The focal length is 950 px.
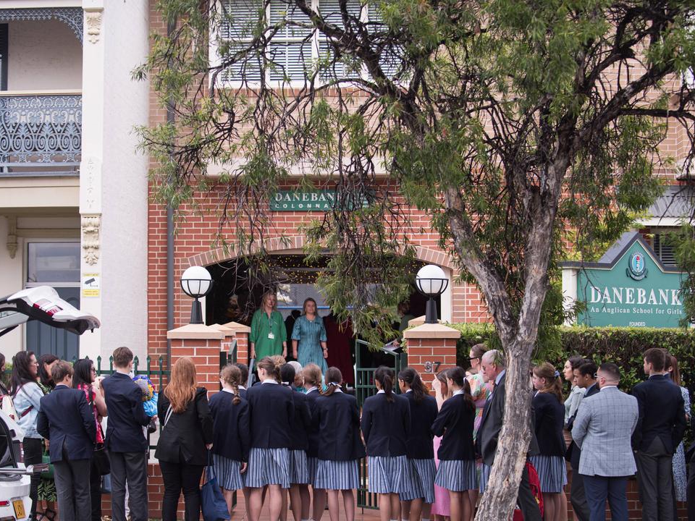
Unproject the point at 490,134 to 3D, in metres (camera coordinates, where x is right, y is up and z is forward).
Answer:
(2.21, 1.95, 14.80)

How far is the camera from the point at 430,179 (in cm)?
713

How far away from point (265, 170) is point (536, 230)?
2281mm

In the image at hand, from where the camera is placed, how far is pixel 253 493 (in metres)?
9.30

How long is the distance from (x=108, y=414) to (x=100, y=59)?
21.1 ft

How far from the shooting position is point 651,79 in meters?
7.34

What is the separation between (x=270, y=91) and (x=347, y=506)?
13.6ft

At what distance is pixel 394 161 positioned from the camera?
24.3 feet

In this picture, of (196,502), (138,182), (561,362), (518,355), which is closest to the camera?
(518,355)

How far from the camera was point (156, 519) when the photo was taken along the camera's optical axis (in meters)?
9.96

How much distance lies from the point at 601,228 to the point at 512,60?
2.44 metres

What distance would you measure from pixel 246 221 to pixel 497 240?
6304mm

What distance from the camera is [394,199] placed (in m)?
14.5

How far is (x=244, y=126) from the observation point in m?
14.9

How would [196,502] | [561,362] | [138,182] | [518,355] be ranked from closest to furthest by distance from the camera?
[518,355] < [196,502] < [561,362] < [138,182]

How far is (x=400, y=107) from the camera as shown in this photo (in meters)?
7.26

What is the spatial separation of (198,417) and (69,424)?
1153mm

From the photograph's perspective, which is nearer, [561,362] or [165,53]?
[165,53]

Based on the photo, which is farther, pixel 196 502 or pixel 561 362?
pixel 561 362

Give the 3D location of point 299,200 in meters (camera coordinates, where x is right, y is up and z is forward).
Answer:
(-0.76, 0.94, 14.89)

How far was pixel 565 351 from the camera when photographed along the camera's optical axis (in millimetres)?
11223

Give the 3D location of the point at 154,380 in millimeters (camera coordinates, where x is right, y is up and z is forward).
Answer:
(-2883, -1791, 14083)

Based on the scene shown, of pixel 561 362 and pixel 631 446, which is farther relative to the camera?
pixel 561 362
